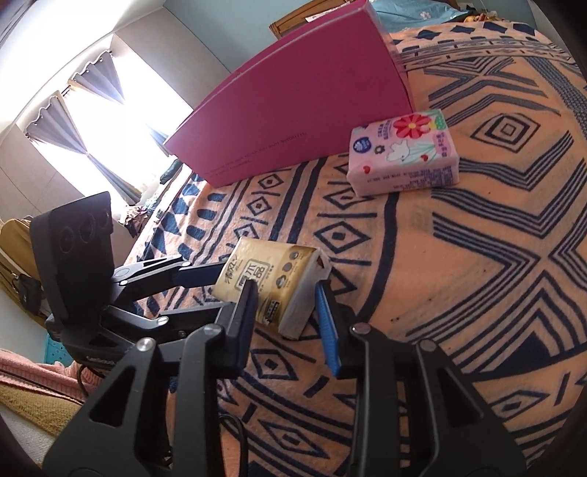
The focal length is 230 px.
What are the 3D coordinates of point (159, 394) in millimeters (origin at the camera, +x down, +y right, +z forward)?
(55, -42, 52)

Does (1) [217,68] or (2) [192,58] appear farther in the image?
(1) [217,68]

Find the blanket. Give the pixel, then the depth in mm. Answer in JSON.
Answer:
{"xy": [476, 256], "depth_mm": 83}

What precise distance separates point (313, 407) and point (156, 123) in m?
2.802

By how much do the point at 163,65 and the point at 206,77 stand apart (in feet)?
1.928

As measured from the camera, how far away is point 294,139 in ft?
0.644

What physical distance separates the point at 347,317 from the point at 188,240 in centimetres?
25.5

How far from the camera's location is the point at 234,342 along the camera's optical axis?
0.073 meters

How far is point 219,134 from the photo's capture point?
0.218m

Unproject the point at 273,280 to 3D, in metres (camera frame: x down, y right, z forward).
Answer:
(0.028, -0.006, 0.123)

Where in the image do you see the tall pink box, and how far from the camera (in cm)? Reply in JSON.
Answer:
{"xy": [301, 102], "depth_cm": 15.7}

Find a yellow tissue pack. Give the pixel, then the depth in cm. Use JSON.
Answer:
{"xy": [272, 283], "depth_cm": 12.3}

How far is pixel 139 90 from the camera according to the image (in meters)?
1.813

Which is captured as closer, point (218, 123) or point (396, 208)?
point (396, 208)

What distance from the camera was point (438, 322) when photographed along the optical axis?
8.1cm

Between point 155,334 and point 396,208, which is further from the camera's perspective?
point 396,208

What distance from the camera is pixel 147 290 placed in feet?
0.513

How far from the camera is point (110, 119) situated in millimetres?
1687

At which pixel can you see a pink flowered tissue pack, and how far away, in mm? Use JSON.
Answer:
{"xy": [403, 154], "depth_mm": 115}

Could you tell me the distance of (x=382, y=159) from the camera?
124mm

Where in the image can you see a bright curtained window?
(110, 121)

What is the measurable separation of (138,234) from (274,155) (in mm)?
2105
